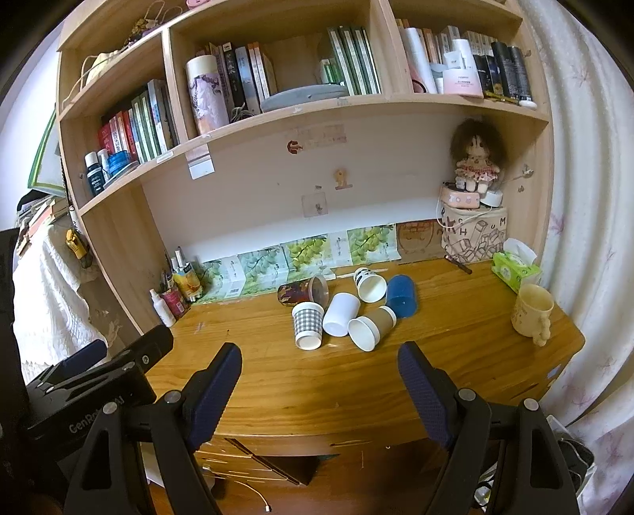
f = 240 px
[INFO] which nearer pixel [203, 452] or pixel [253, 258]: pixel [203, 452]
[INFO] depth at pixel [204, 171]: 61.9 cm
[INFO] depth at pixel [473, 416]: 6.0 cm
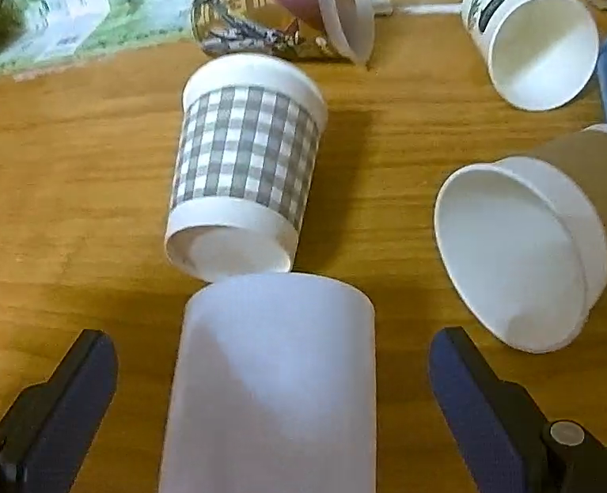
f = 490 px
[INFO] which nearer pixel [482, 174] or pixel [81, 124]: pixel [482, 174]
[INFO] depth at pixel [380, 316]: 19.7 cm
[INFO] depth at pixel [228, 122]: 19.0 cm
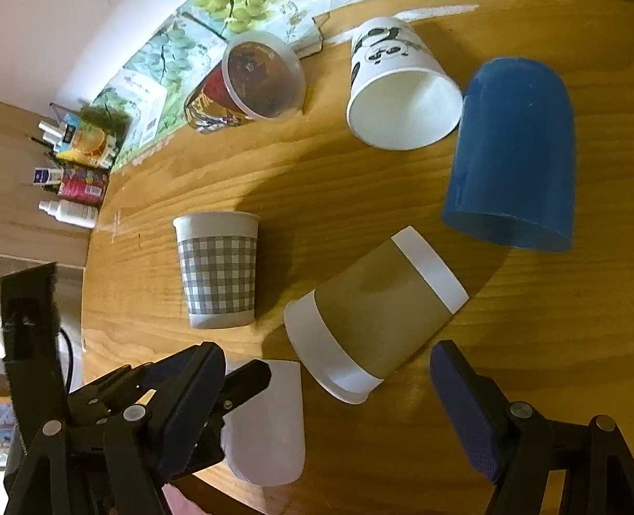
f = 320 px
[INFO] which nearer pixel [342, 154] or pixel [407, 32]: pixel [407, 32]
[INFO] depth at pixel [532, 250]: 15.9 cm
[INFO] depth at pixel [368, 220]: 22.1 cm
